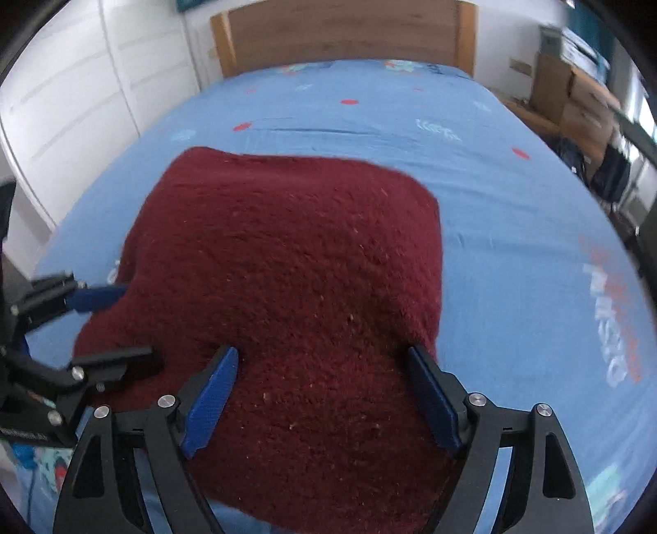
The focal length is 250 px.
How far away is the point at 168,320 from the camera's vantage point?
0.12 meters

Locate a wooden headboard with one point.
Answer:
(345, 32)

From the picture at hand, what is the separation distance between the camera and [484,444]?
0.05 meters

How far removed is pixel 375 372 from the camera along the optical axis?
0.350 ft

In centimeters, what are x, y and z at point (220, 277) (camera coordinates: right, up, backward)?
(-5.4, 0.2, -12.5)

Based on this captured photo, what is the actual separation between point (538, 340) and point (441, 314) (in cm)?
9.8

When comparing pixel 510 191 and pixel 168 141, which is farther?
pixel 168 141

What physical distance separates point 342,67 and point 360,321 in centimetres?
126.9

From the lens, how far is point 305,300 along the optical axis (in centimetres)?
11.9

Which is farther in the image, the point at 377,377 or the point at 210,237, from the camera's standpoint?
the point at 210,237

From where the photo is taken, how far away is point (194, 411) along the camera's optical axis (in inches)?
2.56

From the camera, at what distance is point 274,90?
65.3cm

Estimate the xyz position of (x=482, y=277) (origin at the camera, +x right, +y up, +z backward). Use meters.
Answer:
(0.139, 0.004, -0.196)

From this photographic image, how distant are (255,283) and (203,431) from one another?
0.07 meters

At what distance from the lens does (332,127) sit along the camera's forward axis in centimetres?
39.6

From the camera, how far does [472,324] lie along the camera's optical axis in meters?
0.17

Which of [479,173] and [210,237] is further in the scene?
[479,173]

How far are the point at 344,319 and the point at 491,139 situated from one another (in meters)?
0.52
